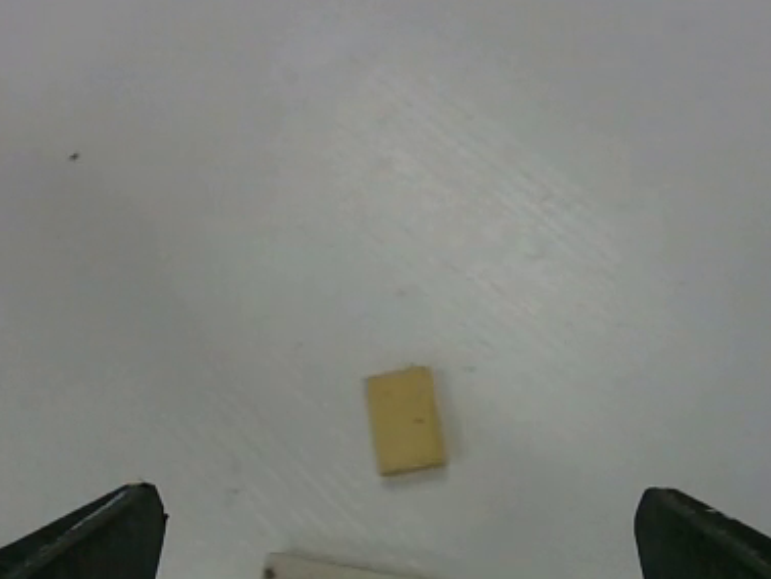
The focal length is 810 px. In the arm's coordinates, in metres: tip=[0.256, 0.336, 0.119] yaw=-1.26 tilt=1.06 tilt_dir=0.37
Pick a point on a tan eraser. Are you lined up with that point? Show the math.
Tan eraser: pixel (407, 440)
Going straight down, the gripper lands at: (438, 527)
Error right in the image: about -0.008 m
Error up in the image: about 0.027 m
Image right, in the arm's axes = (cos(yaw), sin(yaw)) = (cos(-1.26), sin(-1.26)) = (0.306, -0.952)
Image up, in the arm's axes = (-sin(yaw), cos(yaw)) = (0.952, 0.306)
Move = error right * image right + error up * image up = -0.008 * (0.306, -0.952) + 0.027 * (0.952, 0.306) = (0.023, 0.016) m
Goal = tip + move = (0.256, 0.336) + (0.023, 0.016) = (0.279, 0.352) m
Distance to move = sqrt(0.023^2 + 0.016^2) = 0.028 m
Lined up (within 0.02 m)? 0.028 >= 0.02, so no
